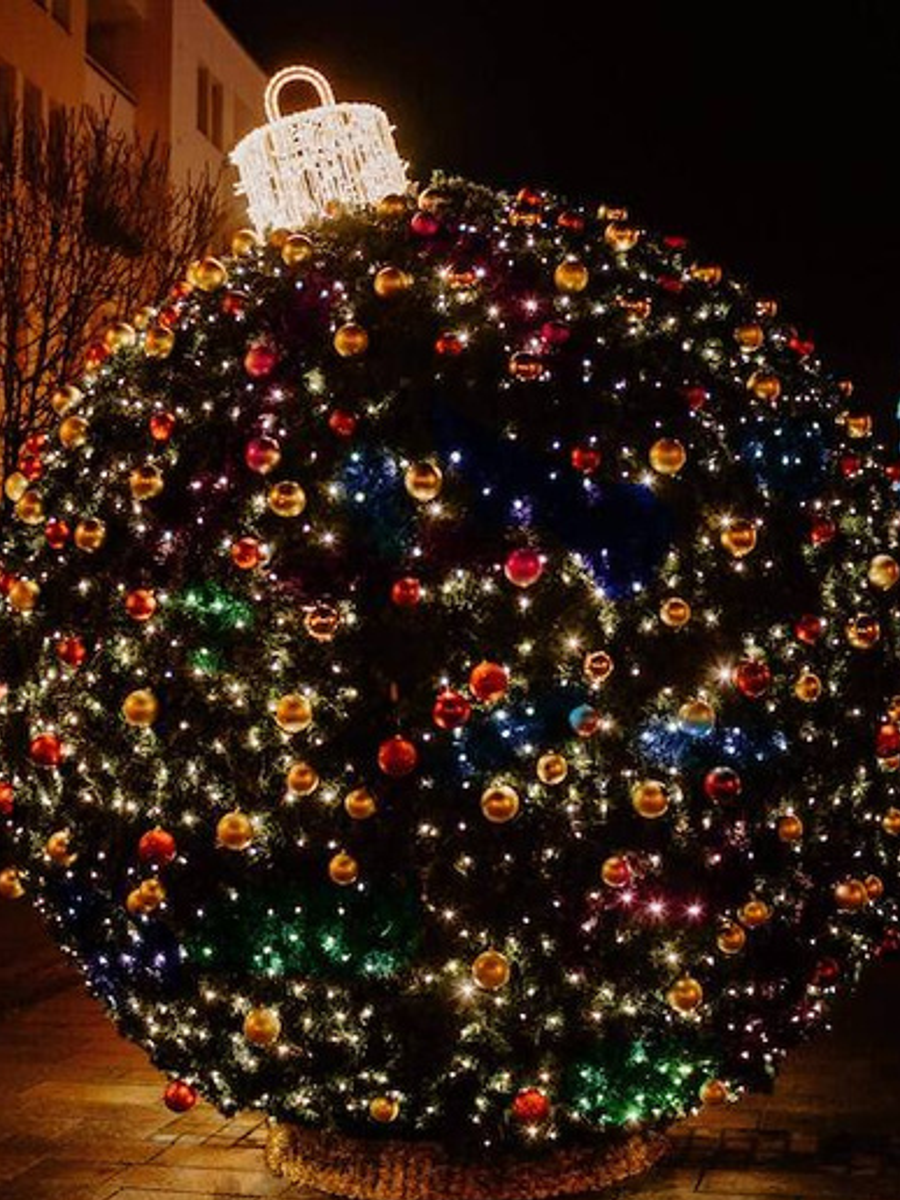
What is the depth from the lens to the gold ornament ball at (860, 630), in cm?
568.4
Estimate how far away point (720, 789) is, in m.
5.18
